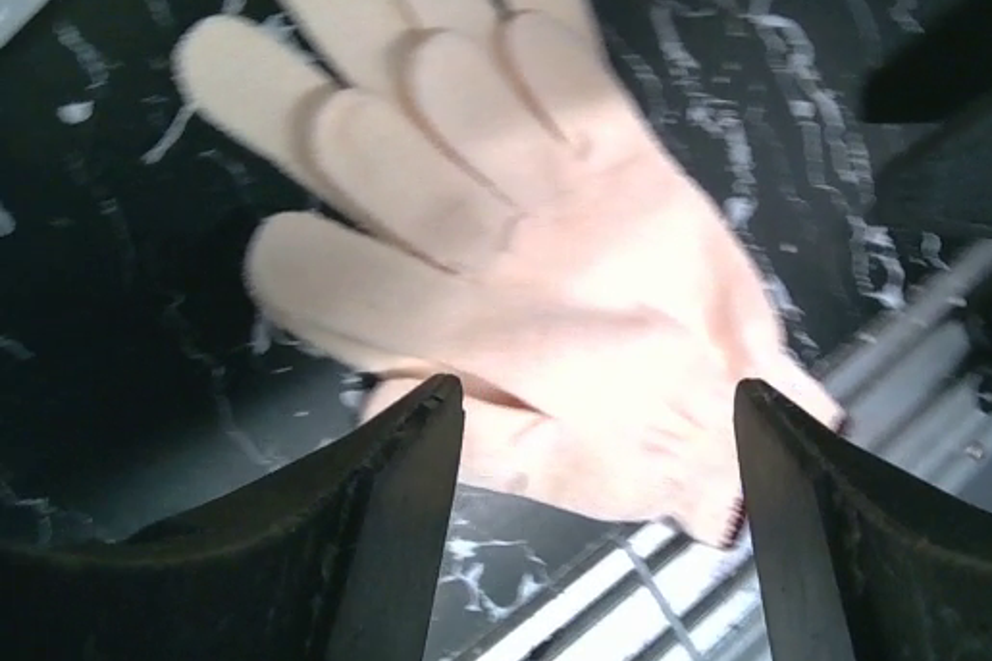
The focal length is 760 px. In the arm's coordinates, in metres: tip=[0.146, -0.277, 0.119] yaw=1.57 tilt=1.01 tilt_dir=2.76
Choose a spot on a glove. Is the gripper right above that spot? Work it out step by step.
Glove: at (532, 255)
Going straight down, the gripper lands at: (443, 369)
Gap right in the picture ~ 0.028 m
Gap up in the picture ~ 0.035 m
Picture right, in the arm's axes = (cos(yaw), sin(yaw)) = (cos(1.57), sin(1.57)) = (0.001, 1.000)
Picture up, in the arm's axes = (-sin(yaw), cos(yaw)) = (-1.000, 0.001)
Move = gap right * picture right + gap up * picture up = 0.028 * (0.001, 1.000) + 0.035 * (-1.000, 0.001) = (-0.035, 0.028) m
Target = tip + move = (0.146, -0.277) + (-0.035, 0.028) = (0.111, -0.249) m
Length of the move = sqrt((-0.035)**2 + 0.028**2) = 0.045 m
Lined up (within 0.02 m)? 0.045 >= 0.02, so no
